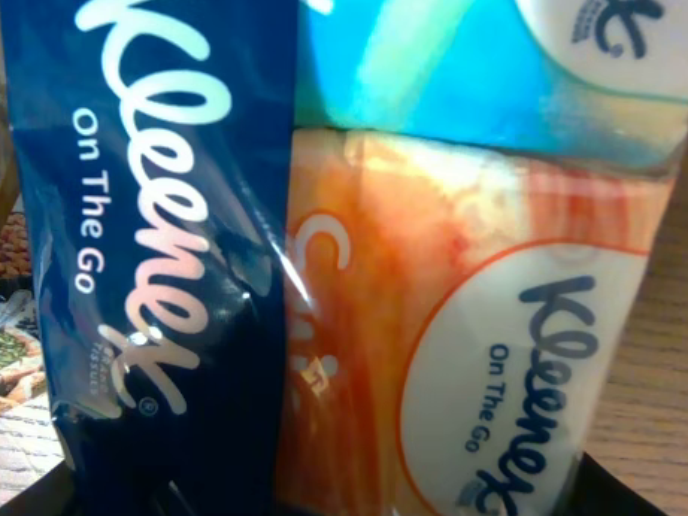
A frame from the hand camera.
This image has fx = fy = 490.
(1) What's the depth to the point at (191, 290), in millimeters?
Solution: 61
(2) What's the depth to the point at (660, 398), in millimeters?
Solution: 118
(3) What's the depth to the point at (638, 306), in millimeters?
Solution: 112
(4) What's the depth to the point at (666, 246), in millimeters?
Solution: 109
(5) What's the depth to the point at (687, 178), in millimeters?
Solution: 105
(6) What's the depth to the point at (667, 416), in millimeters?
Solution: 119
